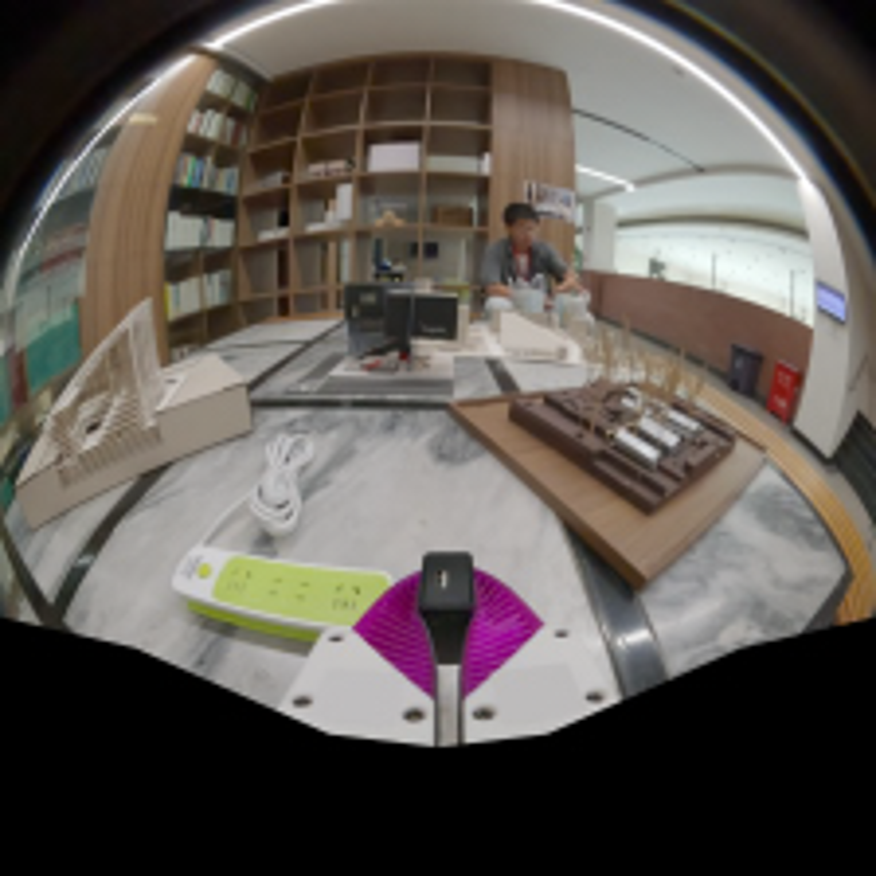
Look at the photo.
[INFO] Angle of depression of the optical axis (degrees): 28
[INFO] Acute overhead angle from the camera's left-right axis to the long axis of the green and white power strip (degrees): 1
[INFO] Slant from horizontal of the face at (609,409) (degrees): 2
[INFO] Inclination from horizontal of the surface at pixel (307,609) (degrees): 1
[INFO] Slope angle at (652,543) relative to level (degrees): 0
